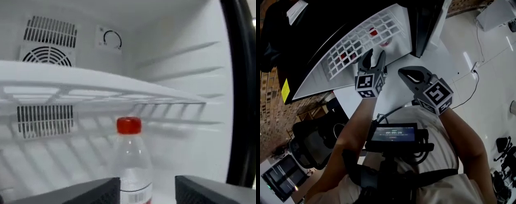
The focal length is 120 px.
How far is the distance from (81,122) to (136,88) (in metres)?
0.17

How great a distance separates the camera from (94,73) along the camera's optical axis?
0.177 ft

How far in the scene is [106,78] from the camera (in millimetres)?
58

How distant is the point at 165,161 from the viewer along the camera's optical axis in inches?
8.14

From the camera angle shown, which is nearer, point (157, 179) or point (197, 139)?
point (197, 139)

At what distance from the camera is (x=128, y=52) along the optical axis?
0.28m

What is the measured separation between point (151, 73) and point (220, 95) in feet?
0.43

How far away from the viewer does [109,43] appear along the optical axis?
25.4 cm

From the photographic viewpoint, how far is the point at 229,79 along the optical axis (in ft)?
0.46

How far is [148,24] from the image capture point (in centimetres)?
24.9

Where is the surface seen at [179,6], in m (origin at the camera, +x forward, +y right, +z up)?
(0.190, 0.089, 0.180)

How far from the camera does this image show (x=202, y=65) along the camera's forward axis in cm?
16.8

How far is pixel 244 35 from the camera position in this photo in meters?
0.13

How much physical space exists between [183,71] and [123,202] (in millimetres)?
212

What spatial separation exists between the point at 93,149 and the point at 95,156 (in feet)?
0.05

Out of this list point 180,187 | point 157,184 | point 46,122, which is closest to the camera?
point 180,187

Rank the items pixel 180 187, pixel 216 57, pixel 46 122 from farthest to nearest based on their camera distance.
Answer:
pixel 46 122, pixel 216 57, pixel 180 187

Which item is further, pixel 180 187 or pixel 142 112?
pixel 142 112

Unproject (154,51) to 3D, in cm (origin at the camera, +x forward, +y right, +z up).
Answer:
(23.7, 5.0, 10.1)

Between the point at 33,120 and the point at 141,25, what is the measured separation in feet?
0.90

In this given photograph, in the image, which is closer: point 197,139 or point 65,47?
point 197,139

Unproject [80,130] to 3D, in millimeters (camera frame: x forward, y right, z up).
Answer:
(213, -84, -49)

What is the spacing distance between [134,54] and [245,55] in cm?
21.3
